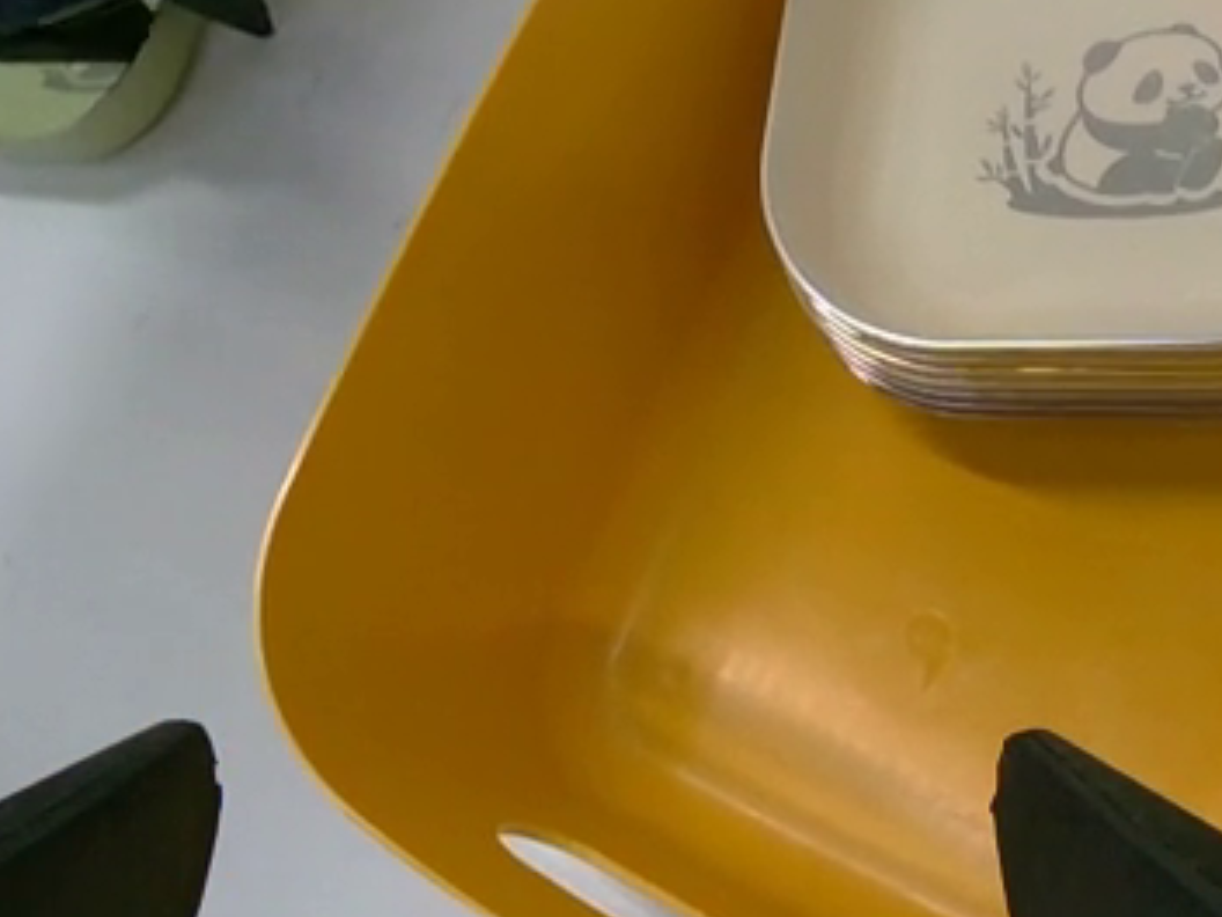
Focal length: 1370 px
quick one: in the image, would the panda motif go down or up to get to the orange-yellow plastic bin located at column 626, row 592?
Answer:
Down.
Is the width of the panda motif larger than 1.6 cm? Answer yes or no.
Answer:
Yes.
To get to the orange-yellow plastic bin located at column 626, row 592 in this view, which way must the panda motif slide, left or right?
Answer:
Left.
